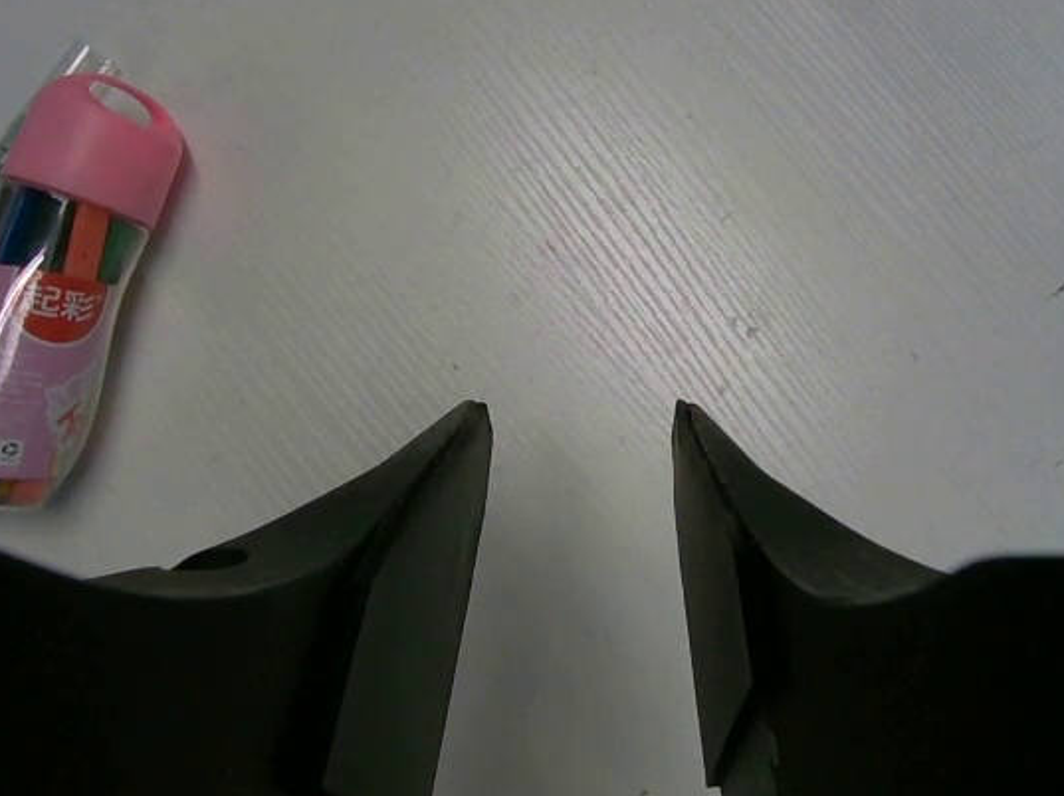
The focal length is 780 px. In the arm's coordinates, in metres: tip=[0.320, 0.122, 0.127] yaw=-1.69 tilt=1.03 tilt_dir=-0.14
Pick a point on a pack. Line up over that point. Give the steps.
Pack: at (60, 305)
Where the gripper would land: (577, 434)
Offset right in the picture ≈ -0.154 m
Offset up in the picture ≈ 0.035 m
Picture right, in the arm's axes = (cos(yaw), sin(yaw)) = (cos(-1.69), sin(-1.69)) = (-0.119, -0.993)
Picture up, in the arm's axes = (-sin(yaw), cos(yaw)) = (0.993, -0.119)
Move = offset right × picture right + offset up × picture up = -0.154 × (-0.119, -0.993) + 0.035 × (0.993, -0.119) = (0.053, 0.149) m
New position = tip + move = (0.320, 0.122) + (0.053, 0.149) = (0.373, 0.271) m
Distance to move = √(0.053² + 0.149²) = 0.158 m
Lined up to begin with (within 0.02 m)? 0.158 ≥ 0.02, so no
